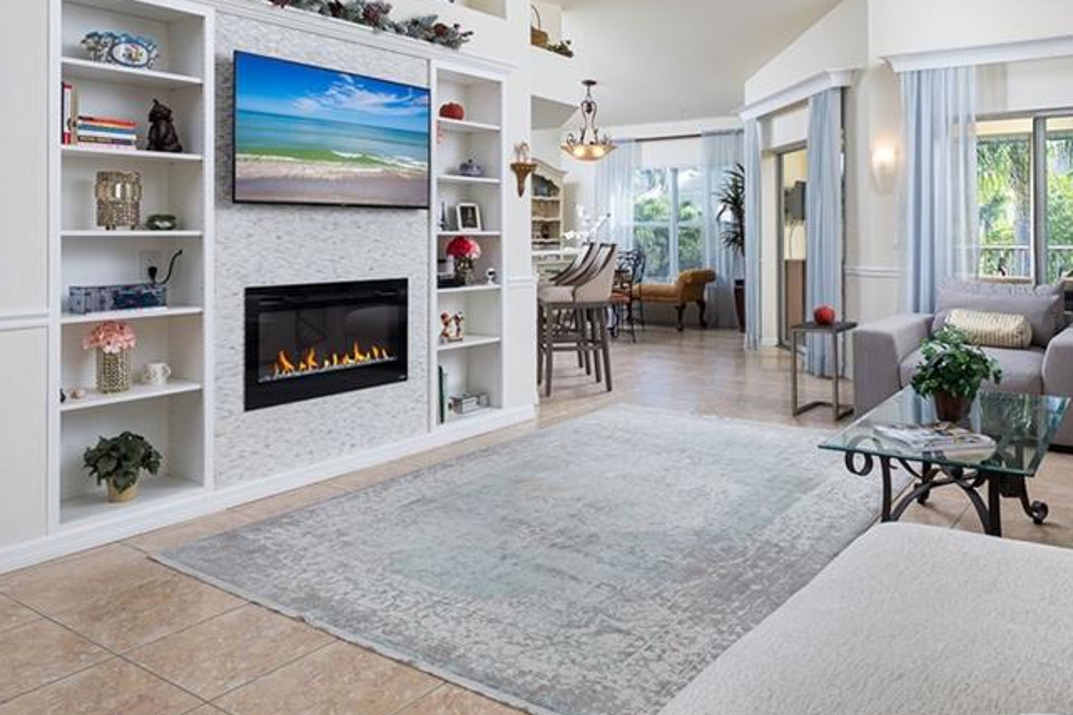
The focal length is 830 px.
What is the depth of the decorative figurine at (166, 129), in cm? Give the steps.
Edges: (161, 100), (161, 152)
Real size: about 22.1 cm
Size in pixels = 152 - 100 = 52 px
Depth = focal length * real size / size in pixels = 830 * 22.1 / 52 = 352.8 cm
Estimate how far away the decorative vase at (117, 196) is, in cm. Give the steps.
Edges: (117, 170), (117, 230)
Real size: about 24.7 cm
Size in pixels = 230 - 170 = 60 px
Depth = focal length * real size / size in pixels = 830 * 24.7 / 60 = 341.7 cm
